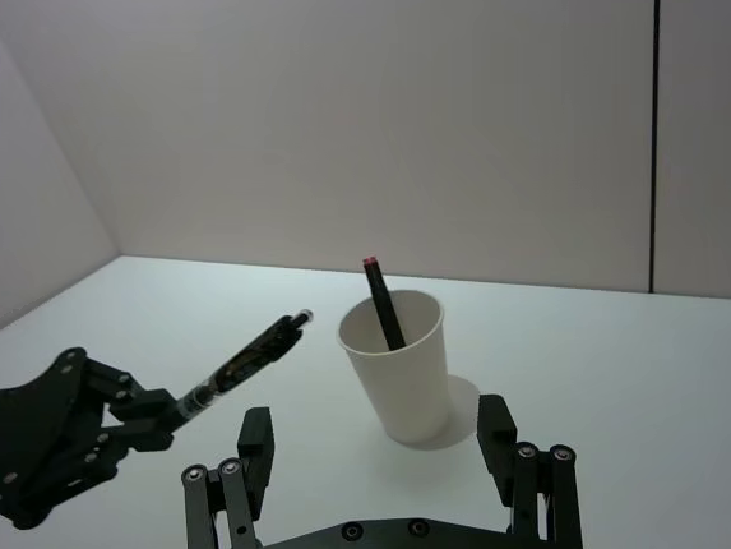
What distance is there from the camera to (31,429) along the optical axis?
0.251 m

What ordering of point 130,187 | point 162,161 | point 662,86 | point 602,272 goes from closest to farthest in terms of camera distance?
point 662,86, point 602,272, point 162,161, point 130,187

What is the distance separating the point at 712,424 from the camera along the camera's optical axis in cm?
37.1

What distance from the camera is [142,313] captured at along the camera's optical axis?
2.389ft

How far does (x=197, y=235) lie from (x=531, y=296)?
55.9 cm

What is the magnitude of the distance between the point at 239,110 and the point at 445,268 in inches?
13.15

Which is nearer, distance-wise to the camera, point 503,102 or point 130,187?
point 503,102

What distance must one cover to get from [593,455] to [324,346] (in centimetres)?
28.8

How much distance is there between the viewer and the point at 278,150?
64.9 cm

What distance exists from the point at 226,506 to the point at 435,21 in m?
0.454

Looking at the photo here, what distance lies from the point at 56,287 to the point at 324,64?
0.719 meters

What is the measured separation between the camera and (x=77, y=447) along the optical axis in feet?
0.839

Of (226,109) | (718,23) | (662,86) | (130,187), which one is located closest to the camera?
(718,23)

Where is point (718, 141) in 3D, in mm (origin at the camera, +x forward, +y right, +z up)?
(398, 283, 107)

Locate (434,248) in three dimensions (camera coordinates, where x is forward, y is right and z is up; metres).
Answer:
(0.605, 0.083, 0.032)

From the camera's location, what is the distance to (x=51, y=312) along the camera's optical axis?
0.805 m

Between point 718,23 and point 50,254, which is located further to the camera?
point 50,254

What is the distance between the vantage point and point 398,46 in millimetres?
492

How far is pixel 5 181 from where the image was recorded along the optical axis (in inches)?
33.68

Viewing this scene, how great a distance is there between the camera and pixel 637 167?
44.0cm

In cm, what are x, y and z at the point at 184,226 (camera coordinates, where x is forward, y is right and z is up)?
(85.2, -30.8, 8.2)

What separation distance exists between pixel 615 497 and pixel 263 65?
552mm

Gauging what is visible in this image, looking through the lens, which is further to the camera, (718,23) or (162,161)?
(162,161)
